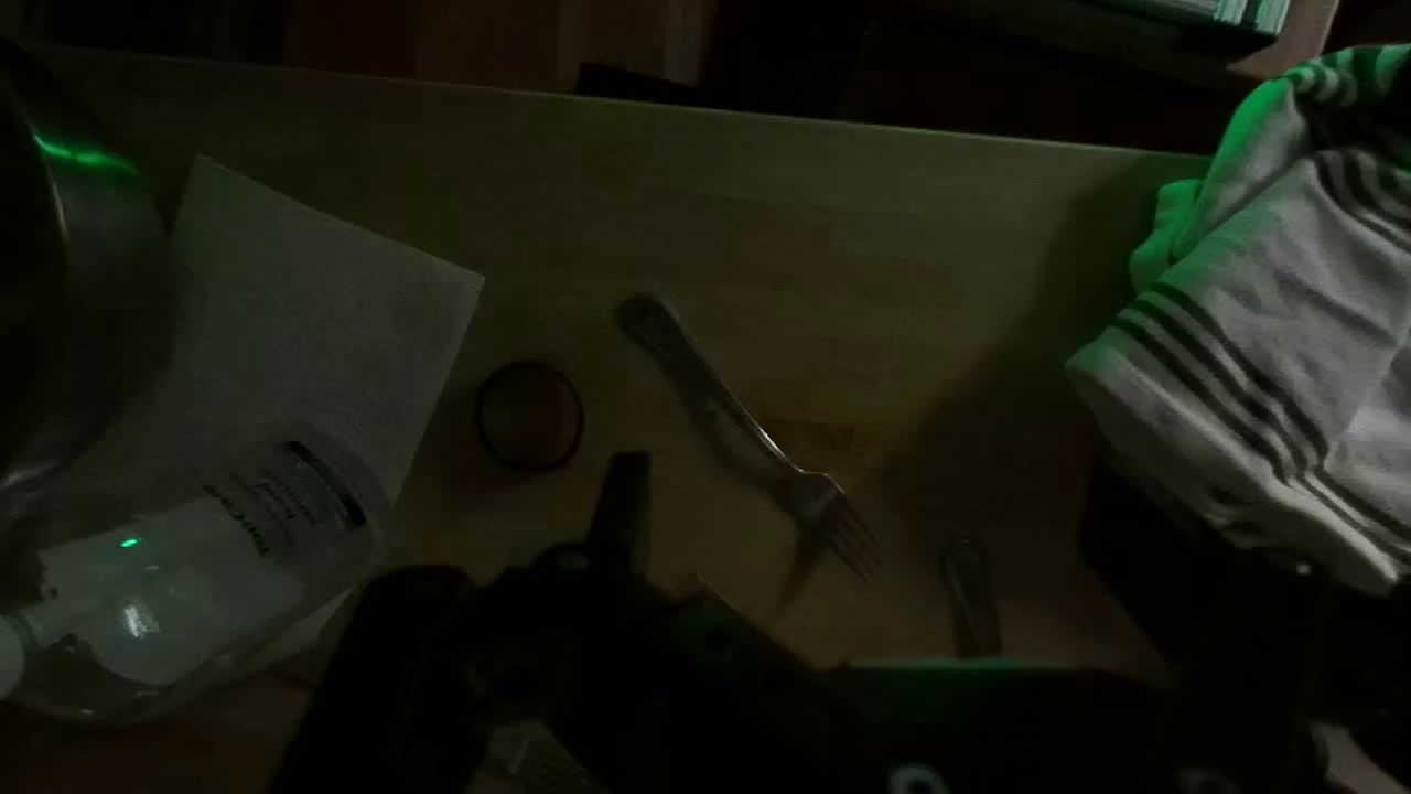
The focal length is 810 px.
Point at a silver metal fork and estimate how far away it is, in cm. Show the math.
Position in the image: (820, 508)
Endpoints: (627, 300), (876, 567)
Size in the image = sqrt((876 - 627)^2 + (567 - 300)^2) = 365 px
Real size ≈ 20.3 cm
Depth = focal length * real size / size in the image = 810 * 20.3 / 365 = 45.0 cm
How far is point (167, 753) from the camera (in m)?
0.483
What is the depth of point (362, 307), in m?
0.446
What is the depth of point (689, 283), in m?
0.440
